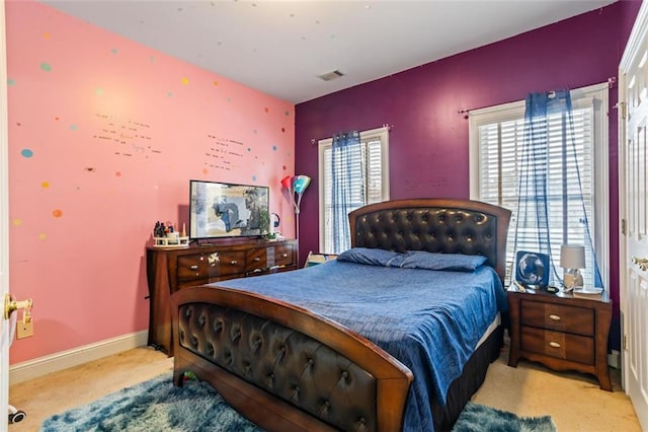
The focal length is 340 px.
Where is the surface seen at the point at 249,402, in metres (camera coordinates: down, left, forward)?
(0.96, 0.38, 1.75)

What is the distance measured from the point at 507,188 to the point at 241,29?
110 inches

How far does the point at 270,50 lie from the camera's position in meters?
3.28

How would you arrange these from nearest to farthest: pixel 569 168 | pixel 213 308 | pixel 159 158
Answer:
pixel 213 308, pixel 569 168, pixel 159 158

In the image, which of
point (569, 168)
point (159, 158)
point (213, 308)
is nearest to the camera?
point (213, 308)

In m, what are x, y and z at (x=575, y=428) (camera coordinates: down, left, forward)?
(1.16, -1.38, 1.86)

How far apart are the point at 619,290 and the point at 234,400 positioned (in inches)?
111

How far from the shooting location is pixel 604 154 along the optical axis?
264 cm

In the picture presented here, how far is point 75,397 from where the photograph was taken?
2244mm

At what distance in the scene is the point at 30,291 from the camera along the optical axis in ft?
8.27

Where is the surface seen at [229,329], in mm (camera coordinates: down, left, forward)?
(631, 529, 1892)

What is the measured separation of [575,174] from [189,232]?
3.45m

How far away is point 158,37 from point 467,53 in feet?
9.55

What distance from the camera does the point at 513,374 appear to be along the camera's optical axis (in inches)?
98.4

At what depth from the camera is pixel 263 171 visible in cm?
435

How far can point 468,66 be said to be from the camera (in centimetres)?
333

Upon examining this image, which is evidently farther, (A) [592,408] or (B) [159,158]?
(B) [159,158]

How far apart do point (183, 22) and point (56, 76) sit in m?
1.08

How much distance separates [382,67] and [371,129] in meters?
0.68

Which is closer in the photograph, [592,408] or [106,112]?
[592,408]

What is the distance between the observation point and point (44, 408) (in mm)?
2109

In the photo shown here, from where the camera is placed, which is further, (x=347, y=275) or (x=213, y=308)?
(x=347, y=275)

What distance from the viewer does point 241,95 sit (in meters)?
4.08
